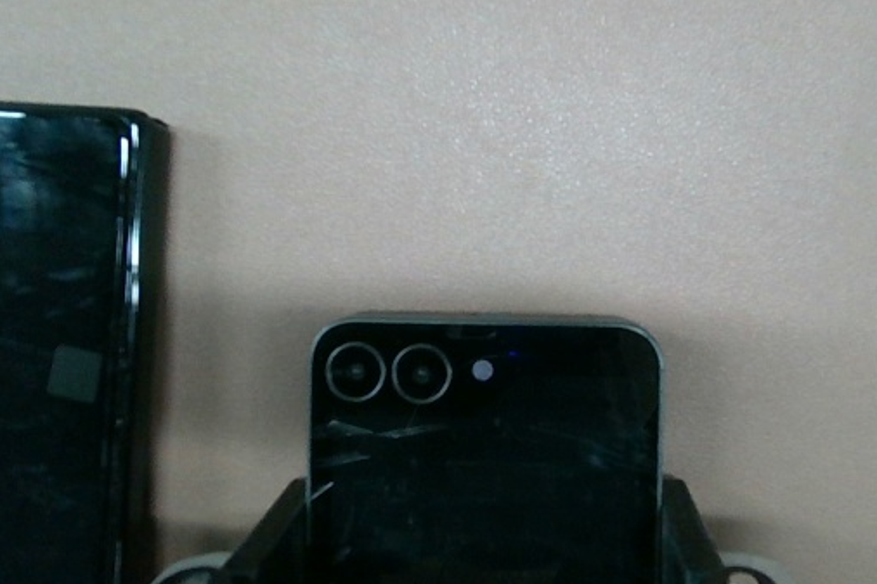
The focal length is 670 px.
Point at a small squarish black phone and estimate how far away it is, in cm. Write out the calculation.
Location: (486, 494)
Endpoints: (308, 485), (658, 490)
Size in pixels = √((658 − 308)² + (490 − 485)²) = 350 px
Actual size ≈ 6.8 cm
Depth = focal length × actual size ÷ size in pixels = 670 × 6.8 ÷ 350 = 13.0 cm
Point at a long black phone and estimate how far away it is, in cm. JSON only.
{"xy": [52, 376], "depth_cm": 13.5}
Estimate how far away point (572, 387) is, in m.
0.130
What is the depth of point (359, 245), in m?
0.149
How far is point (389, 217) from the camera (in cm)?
14.9
